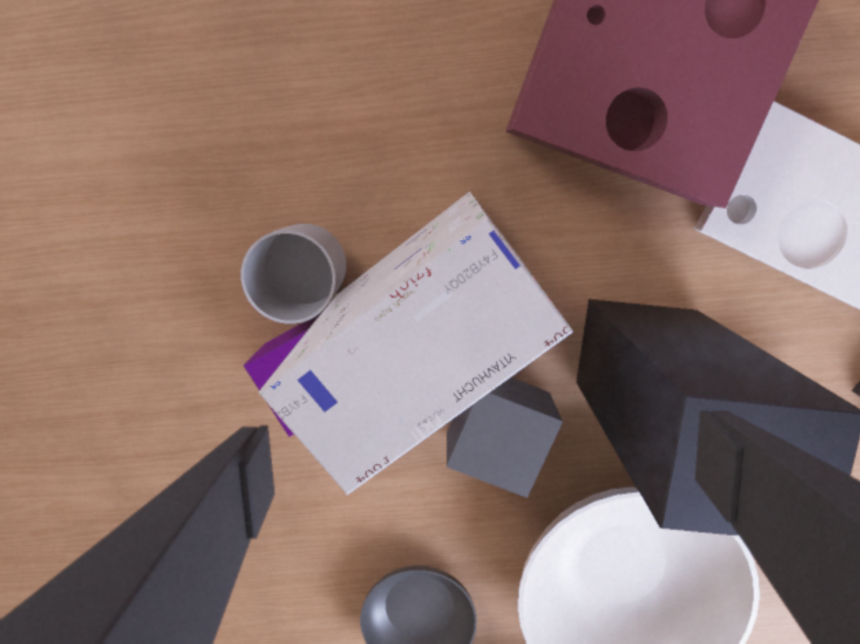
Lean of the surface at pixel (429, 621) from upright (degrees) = 90
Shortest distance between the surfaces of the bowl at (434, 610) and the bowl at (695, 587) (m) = 0.035
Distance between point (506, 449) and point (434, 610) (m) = 0.162
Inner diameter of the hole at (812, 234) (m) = 0.043
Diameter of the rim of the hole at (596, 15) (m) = 0.010
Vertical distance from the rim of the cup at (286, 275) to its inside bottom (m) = 0.046
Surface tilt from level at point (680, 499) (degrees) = 0
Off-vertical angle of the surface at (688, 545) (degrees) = 58
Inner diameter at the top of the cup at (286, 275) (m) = 0.051
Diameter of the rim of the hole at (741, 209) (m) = 0.019
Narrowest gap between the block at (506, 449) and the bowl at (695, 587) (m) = 0.030
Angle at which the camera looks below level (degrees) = 77
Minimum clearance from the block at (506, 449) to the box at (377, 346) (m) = 0.040
